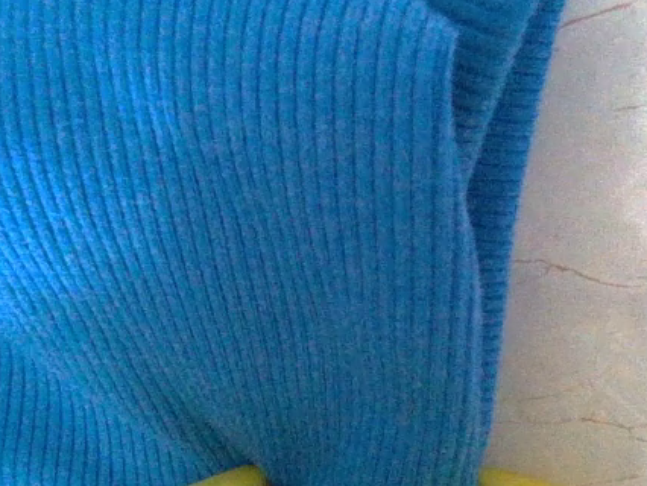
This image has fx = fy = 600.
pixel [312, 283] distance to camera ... 6.8 centimeters
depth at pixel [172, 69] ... 6.2 centimeters
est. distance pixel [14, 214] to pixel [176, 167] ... 2.0 centimeters
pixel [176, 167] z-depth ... 6.5 centimeters
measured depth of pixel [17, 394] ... 9.0 centimeters
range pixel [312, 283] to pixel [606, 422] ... 4.7 centimeters
